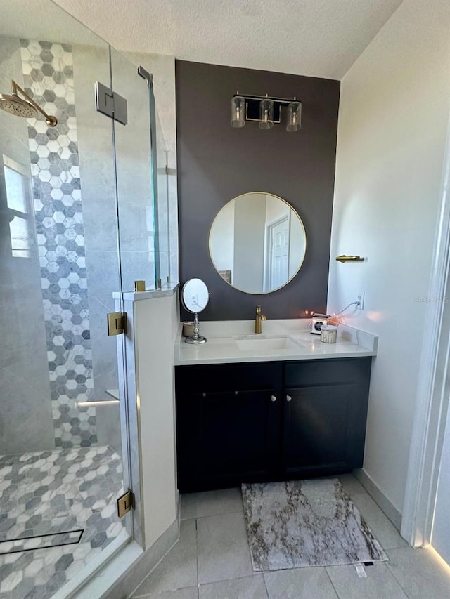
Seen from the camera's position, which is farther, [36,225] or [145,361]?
[36,225]

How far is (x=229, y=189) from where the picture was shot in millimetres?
1844

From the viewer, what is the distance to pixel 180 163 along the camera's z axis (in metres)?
1.76

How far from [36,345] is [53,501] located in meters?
0.96

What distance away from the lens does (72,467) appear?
1677 millimetres

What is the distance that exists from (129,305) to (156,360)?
295mm

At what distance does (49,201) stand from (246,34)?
157cm

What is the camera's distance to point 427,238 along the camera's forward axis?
1.19 m

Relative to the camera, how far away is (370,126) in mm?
1554

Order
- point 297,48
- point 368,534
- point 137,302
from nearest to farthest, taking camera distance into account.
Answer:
point 137,302
point 368,534
point 297,48

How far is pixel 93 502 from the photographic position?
1419 millimetres

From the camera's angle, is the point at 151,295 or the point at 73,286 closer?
the point at 151,295

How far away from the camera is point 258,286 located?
6.39 feet

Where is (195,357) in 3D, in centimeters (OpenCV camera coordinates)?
(-16, 32, 143)

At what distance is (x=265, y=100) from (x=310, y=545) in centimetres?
255

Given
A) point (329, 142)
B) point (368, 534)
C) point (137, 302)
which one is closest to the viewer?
point (137, 302)

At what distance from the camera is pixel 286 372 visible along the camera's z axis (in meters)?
1.50

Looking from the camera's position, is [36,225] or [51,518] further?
[36,225]

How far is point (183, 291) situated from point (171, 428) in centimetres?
81

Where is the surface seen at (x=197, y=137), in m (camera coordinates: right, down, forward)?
(-0.19, -1.11, 1.77)

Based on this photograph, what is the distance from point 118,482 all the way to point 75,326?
3.38 feet

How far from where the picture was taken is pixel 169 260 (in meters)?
1.71

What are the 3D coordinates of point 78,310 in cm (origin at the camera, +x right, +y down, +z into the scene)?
(-103, 7, 181)
